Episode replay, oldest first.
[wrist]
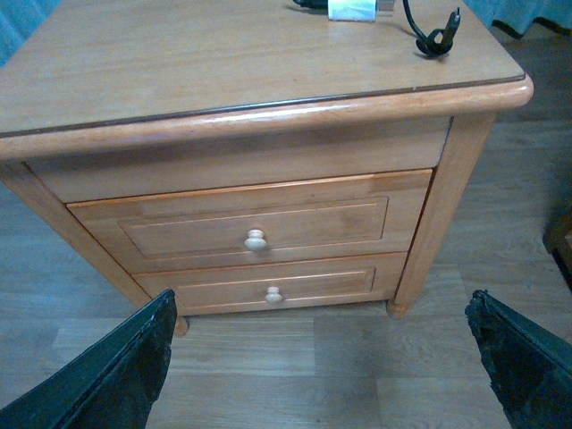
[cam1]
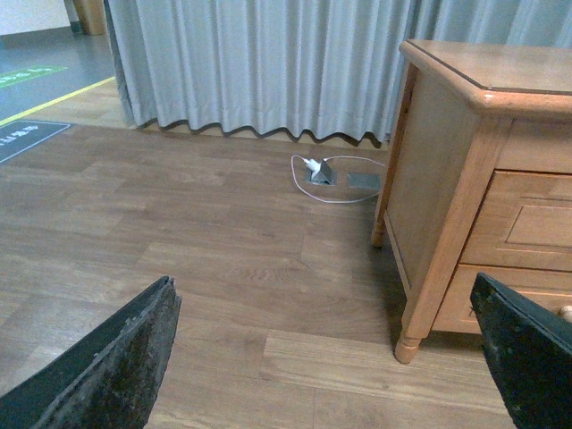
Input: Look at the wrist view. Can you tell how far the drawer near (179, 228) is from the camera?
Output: About 40.2 centimeters.
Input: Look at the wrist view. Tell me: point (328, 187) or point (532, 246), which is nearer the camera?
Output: Point (328, 187).
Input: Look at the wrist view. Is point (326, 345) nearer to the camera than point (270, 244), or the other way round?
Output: Point (270, 244).
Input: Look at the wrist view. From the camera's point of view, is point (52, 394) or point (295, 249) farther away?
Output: Point (295, 249).
